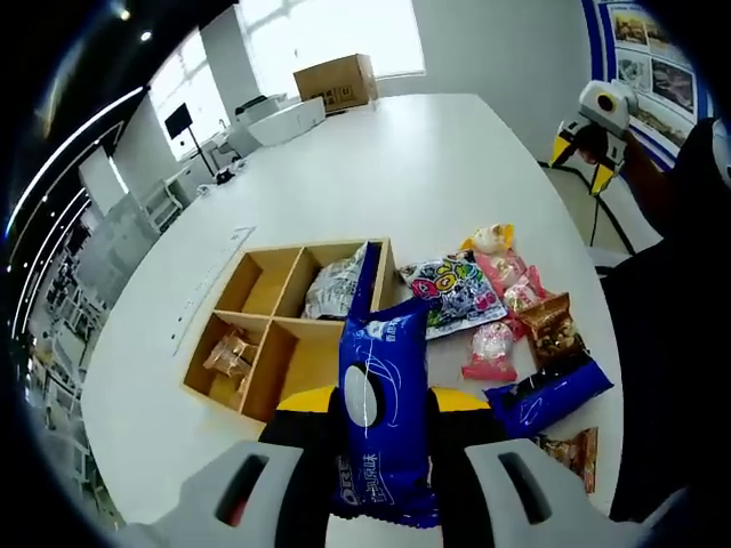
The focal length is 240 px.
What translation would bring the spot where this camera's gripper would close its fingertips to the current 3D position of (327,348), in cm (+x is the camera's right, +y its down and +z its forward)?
(-4.7, 1.8, 9.5)

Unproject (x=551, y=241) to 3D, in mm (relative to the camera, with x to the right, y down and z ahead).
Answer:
(230, -48, 259)

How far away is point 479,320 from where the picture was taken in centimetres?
19.2

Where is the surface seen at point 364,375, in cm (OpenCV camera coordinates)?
(-0.6, 4.1, 9.4)

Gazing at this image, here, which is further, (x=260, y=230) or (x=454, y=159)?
(x=454, y=159)

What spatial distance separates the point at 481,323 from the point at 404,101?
4.665 feet

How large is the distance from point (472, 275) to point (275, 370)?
8.17 inches

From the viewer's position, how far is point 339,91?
1.21 m

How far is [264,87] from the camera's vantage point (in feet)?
5.80

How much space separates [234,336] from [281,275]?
0.339 ft

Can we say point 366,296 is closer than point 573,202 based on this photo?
Yes

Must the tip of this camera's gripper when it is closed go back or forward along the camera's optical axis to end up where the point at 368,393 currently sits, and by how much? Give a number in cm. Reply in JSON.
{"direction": "back", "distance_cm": 3.5}

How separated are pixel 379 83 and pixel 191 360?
2.35 m

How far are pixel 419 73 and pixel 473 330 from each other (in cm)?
225.6

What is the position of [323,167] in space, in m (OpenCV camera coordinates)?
(-0.139, -0.276, 0.546)

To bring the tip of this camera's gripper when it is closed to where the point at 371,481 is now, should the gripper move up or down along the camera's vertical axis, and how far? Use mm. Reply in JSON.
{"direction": "down", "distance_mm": 37}

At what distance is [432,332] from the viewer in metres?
0.20

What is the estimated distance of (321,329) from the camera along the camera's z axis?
0.20 m

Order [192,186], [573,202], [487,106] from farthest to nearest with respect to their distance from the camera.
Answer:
[192,186] > [573,202] > [487,106]

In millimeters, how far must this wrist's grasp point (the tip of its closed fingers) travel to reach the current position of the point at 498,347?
109

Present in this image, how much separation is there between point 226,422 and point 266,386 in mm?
85

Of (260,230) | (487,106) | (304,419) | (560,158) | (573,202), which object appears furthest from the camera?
(573,202)

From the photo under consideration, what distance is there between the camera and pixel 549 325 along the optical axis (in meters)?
0.18

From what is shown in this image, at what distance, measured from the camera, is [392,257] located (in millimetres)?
255

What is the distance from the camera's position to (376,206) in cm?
37.4

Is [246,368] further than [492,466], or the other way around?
[246,368]

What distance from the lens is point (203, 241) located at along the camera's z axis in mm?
453
